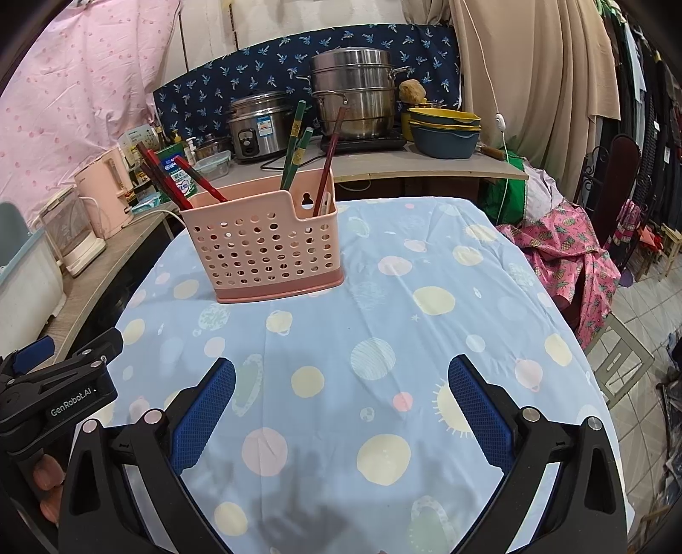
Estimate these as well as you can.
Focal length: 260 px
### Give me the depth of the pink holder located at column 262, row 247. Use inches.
Roughly 11.7 inches.

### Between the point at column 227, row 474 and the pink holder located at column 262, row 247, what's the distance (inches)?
My estimate is 9.8 inches.

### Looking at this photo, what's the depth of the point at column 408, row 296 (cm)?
It's about 32.4 centimeters away.

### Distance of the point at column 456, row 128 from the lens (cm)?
Its depth is about 59.7 centimeters.

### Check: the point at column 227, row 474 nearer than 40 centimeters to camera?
Yes.

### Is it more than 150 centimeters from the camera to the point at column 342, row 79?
No.

